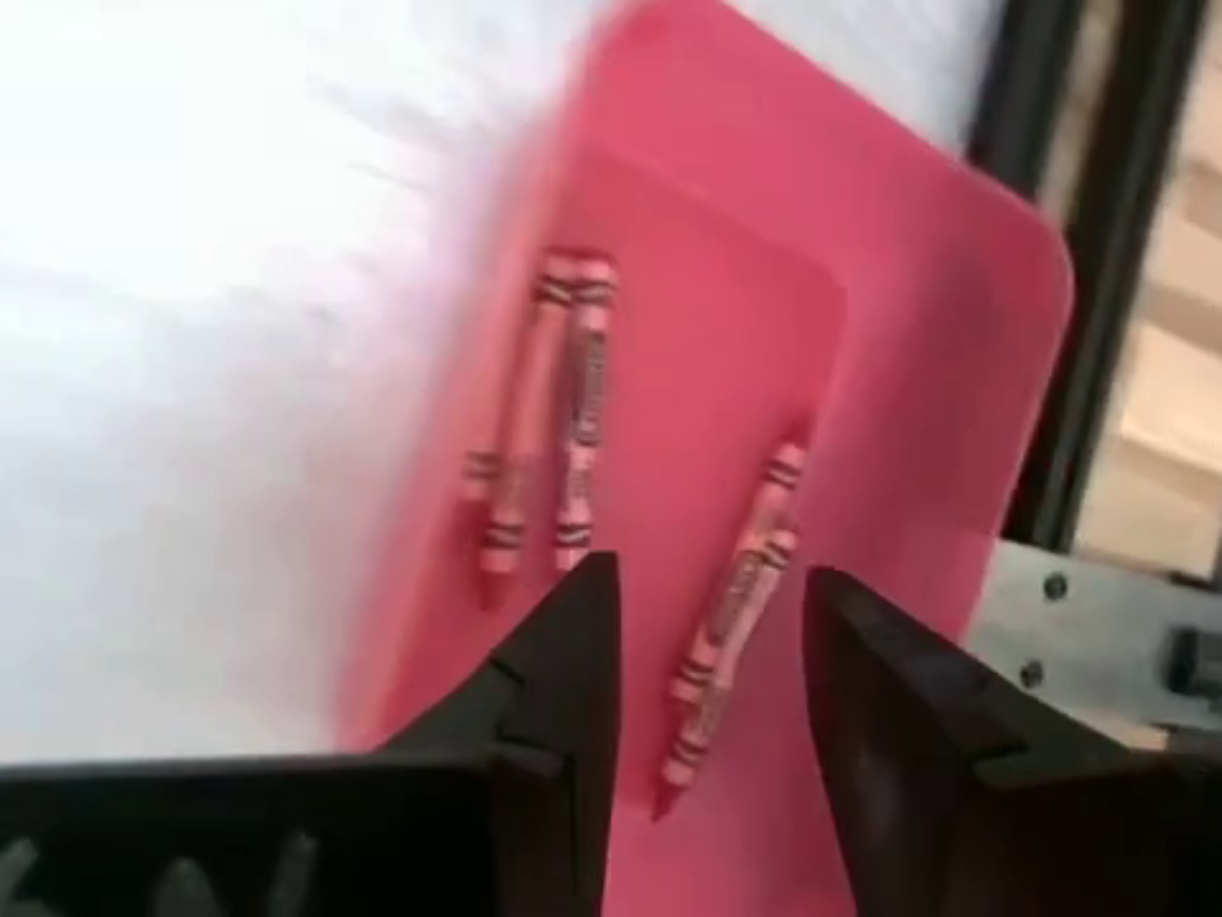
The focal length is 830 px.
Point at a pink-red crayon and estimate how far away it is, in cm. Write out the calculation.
Location: (780, 475)
Opposite edges: (682, 702), (803, 429)
Span in pixels = sqrt((803 - 682)**2 + (702 - 429)**2) = 299 px
Actual span ~ 8.3 cm
Depth = focal length * actual span / span in pixels = 830 * 8.3 / 299 = 23.0 cm
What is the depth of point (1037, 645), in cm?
26.7
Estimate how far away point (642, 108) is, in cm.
20.1
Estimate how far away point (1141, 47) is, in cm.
27.1
